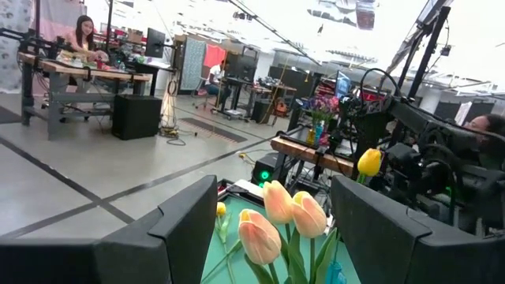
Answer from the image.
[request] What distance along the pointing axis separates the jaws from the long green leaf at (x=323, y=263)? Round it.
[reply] 11 cm.
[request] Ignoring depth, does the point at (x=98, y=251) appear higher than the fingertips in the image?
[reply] No.
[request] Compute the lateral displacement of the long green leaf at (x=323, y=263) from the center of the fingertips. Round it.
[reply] Right by 6 cm.
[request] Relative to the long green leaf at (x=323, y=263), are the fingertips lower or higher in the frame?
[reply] Higher.
